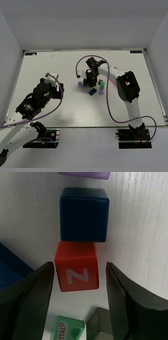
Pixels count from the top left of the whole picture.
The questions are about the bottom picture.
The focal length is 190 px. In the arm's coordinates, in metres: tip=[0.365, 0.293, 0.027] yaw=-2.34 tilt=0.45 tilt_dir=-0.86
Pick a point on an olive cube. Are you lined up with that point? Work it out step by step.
Olive cube: pixel (99, 335)
Spot straight below the gripper: (79, 266)
Error right in the picture ≈ 0.017 m
Error up in the picture ≈ -0.064 m
Picture right, in the arm's axes = (cos(yaw), sin(yaw)) = (cos(-2.34), sin(-2.34)) = (-0.696, -0.718)
Picture up, in the arm's axes = (-sin(yaw), cos(yaw)) = (0.718, -0.696)
Move = error right × picture right + error up × picture up = 0.017 × (-0.696, -0.718) + (-0.064) × (0.718, -0.696) = (-0.058, 0.032) m
New position = tip + move = (0.365, 0.293) + (-0.058, 0.032) = (0.307, 0.325) m
Distance to move = √((-0.058)² + 0.032²) = 0.066 m
Lined up (within 0.02 m)? 0.066 ≥ 0.02, so no
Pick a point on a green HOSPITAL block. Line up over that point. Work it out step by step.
Green HOSPITAL block: pixel (63, 335)
Spot straight below the gripper: (79, 266)
Error right in the picture ≈ -0.015 m
Error up in the picture ≈ -0.072 m
Picture right, in the arm's axes = (cos(yaw), sin(yaw)) = (cos(-2.34), sin(-2.34)) = (-0.696, -0.718)
Picture up, in the arm's axes = (-sin(yaw), cos(yaw)) = (0.718, -0.696)
Move = error right × picture right + error up × picture up = -0.015 × (-0.696, -0.718) + (-0.072) × (0.718, -0.696) = (-0.041, 0.061) m
New position = tip + move = (0.365, 0.293) + (-0.041, 0.061) = (0.324, 0.354) m
Distance to move = √((-0.041)² + 0.061²) = 0.073 m
Already lined up (within 0.02 m)? 0.073 ≥ 0.02, so no
